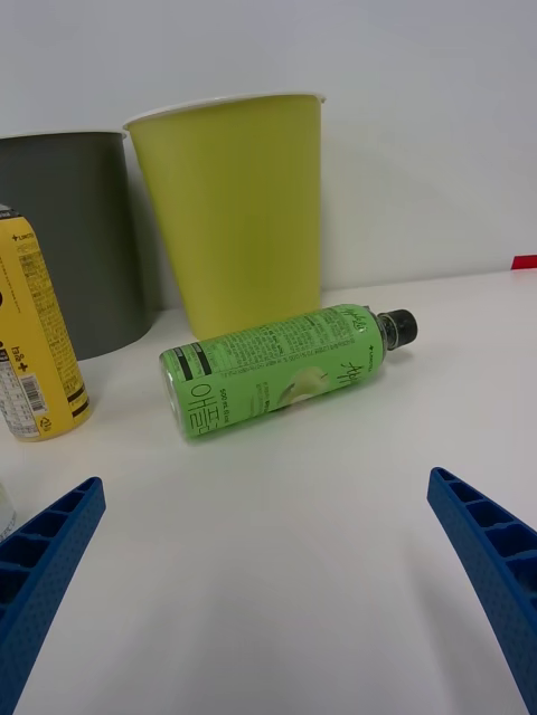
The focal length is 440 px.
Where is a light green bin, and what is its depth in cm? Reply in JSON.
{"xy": [237, 211], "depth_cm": 40.9}
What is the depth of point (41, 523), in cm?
12.2
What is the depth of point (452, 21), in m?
0.485
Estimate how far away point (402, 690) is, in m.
0.152
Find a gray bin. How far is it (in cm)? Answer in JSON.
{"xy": [67, 254], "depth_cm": 44.4}
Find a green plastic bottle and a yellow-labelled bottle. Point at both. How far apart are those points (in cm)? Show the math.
Green plastic bottle: pixel (284, 366), depth ≈ 30.5 cm
Yellow-labelled bottle: pixel (34, 331), depth ≈ 31.1 cm
Offset in the image plane ≈ 18.0 cm
Depth offset = 31.1 - 30.5 = 0.6 cm
Distance = √(offset in the image plane² + depth offset²) = √(18.0² + 0.6²) = 18.0 cm
